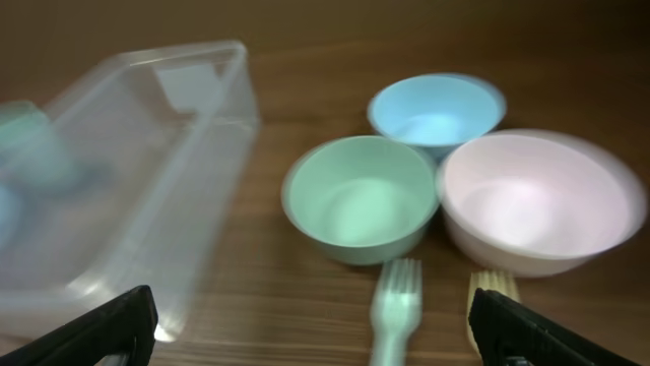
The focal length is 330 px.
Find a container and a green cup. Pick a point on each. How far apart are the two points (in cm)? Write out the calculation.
Container: at (154, 118), depth ~ 44.7 cm
Green cup: at (360, 197), depth ~ 31.1 cm
Difference across the image ~ 28.2 cm
Depth difference = 44.7 - 31.1 = 13.6 cm
Straight-line distance = sqrt(difference across the image**2 + depth difference**2) = sqrt(28.2**2 + 13.6**2) = 31.3 cm
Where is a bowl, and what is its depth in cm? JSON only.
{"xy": [542, 198], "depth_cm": 27.4}
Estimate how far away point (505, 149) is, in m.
0.28
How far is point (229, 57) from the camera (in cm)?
38.6
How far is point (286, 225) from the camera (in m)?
0.31
